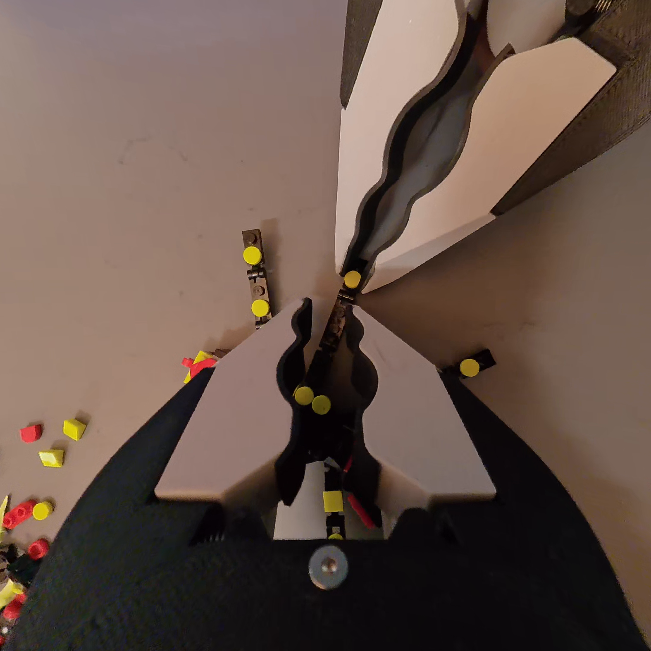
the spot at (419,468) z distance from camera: 2.6in
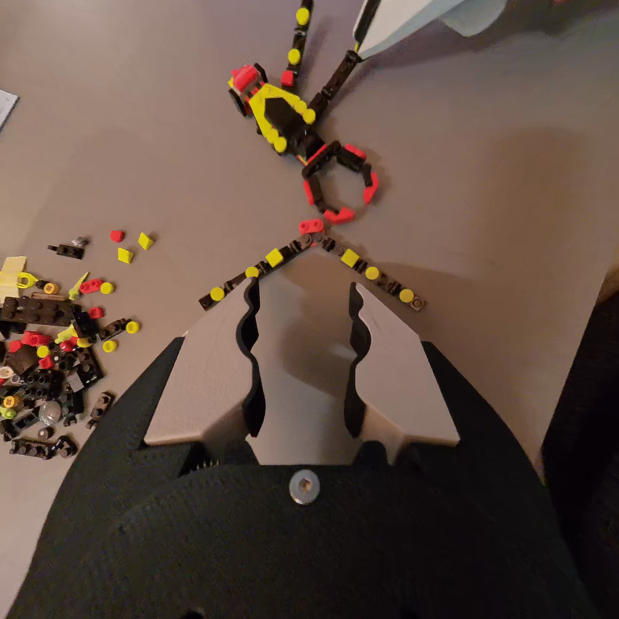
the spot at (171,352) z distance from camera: 3.4in
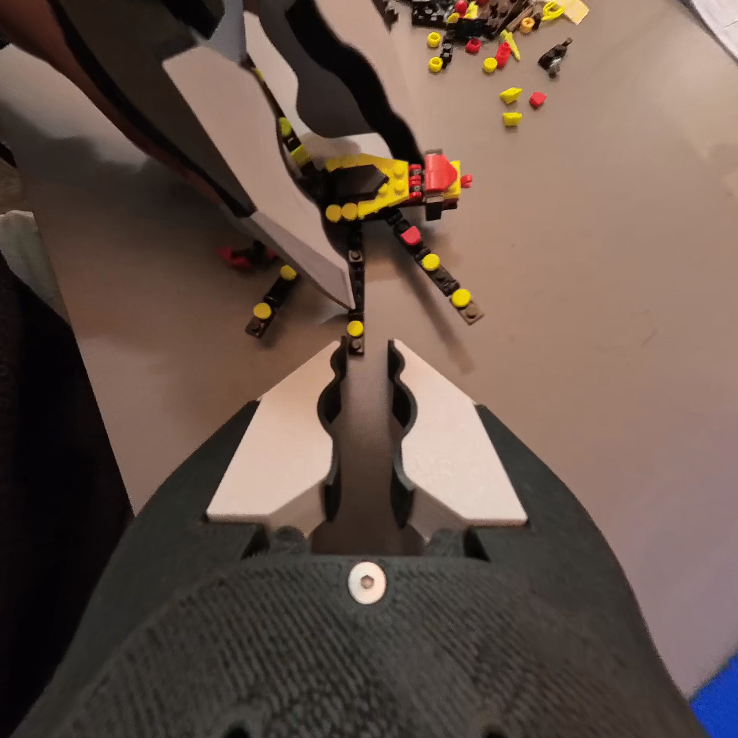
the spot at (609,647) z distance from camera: 1.8in
